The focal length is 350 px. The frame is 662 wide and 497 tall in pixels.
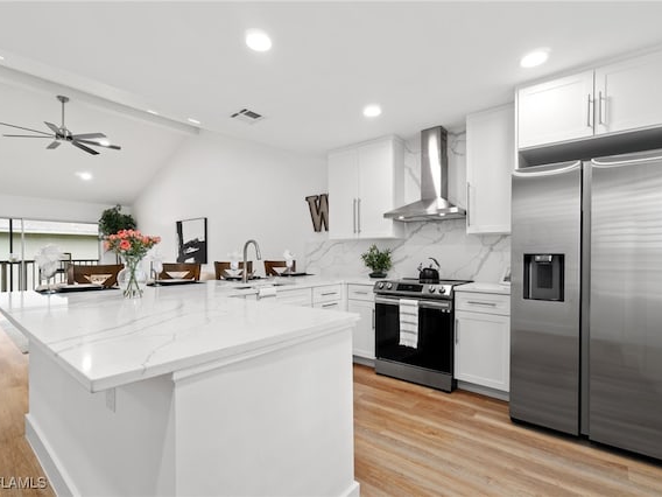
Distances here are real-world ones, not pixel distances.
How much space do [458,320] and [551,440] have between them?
1.00 meters

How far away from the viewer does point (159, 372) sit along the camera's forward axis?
889mm

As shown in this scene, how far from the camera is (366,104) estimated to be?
293cm

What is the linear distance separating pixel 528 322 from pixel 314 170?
10.5 feet

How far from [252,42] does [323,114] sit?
3.76ft

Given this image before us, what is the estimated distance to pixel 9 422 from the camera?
2.46 meters

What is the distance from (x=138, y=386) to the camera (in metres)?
1.13

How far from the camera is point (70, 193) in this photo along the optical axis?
8133 millimetres

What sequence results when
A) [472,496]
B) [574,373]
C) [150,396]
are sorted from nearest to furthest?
1. [150,396]
2. [472,496]
3. [574,373]

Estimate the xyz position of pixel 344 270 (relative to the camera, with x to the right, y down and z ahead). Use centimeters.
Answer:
(18, 27, 436)

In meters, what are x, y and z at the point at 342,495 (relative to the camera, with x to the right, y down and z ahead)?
(0.05, 1.05, 1.49)

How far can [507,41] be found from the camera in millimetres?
2027

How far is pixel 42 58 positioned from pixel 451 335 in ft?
11.4

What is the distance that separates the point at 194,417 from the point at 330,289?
8.39 feet

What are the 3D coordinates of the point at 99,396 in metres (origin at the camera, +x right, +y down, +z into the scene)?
(-0.90, 0.57, 1.38)

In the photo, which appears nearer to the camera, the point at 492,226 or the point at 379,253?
the point at 492,226

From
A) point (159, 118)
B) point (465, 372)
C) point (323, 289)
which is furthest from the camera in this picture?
point (159, 118)

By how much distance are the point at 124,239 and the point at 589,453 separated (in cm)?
296

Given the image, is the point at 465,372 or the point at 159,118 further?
the point at 159,118

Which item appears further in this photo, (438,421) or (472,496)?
(438,421)

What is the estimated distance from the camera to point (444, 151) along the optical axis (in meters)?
3.45

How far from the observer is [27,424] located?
87.1 inches

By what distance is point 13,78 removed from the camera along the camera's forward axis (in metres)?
4.33
